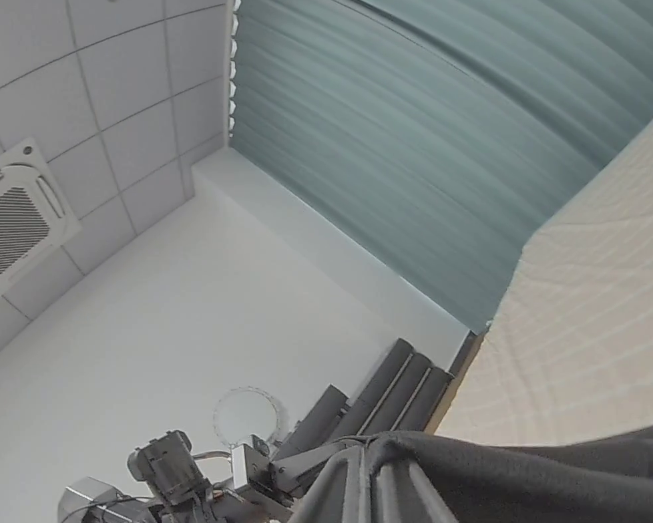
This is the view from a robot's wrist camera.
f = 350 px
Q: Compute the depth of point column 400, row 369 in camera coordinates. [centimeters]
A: around 252.1 centimeters
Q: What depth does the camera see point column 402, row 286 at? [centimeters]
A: around 285.0 centimeters
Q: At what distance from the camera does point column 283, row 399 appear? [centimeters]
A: around 255.5 centimeters
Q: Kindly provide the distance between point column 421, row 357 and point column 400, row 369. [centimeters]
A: around 20.3 centimeters
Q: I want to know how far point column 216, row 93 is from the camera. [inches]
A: around 108.1 inches
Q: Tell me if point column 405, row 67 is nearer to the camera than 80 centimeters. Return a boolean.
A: false
